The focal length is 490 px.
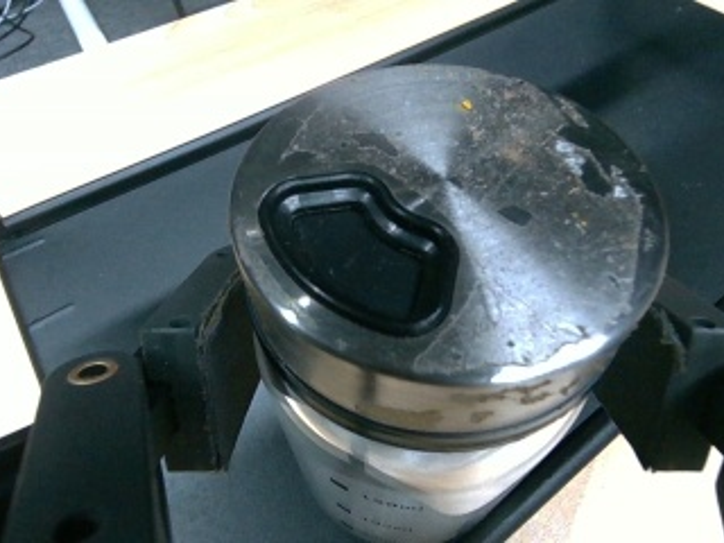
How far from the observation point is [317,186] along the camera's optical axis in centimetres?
7.0

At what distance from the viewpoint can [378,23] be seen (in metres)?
0.303

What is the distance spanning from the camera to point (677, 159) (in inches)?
8.49

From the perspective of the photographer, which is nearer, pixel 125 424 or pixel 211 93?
pixel 125 424

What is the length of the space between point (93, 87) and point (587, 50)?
27.3 cm

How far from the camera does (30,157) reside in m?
0.242

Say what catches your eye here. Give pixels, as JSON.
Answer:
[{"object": "metal-lidded jar", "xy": [449, 227]}]

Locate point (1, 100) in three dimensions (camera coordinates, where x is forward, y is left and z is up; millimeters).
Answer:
(269, 193, 92)

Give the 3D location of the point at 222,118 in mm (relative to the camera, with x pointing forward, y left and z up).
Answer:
(255, 71, 78)

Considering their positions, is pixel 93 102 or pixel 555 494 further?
pixel 93 102

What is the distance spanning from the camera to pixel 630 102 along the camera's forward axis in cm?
24.0

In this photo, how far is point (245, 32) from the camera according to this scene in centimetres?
30.0

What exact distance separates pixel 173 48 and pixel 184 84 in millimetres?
38

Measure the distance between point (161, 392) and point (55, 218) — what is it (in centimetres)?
16.5

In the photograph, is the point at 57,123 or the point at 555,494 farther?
the point at 57,123

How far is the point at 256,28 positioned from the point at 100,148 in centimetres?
12.4

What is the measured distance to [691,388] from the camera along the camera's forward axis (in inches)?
2.85

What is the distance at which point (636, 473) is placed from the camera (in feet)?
0.440
